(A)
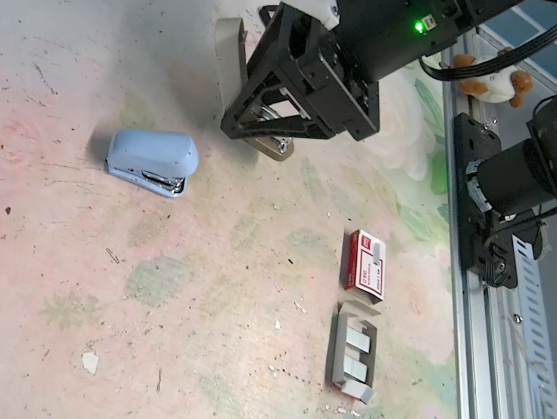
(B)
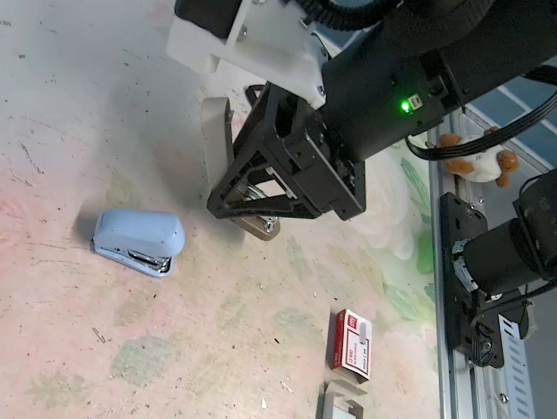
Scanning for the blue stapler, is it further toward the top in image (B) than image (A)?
No
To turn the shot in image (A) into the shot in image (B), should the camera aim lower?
No
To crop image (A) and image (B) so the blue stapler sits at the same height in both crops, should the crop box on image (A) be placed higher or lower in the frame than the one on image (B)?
Higher
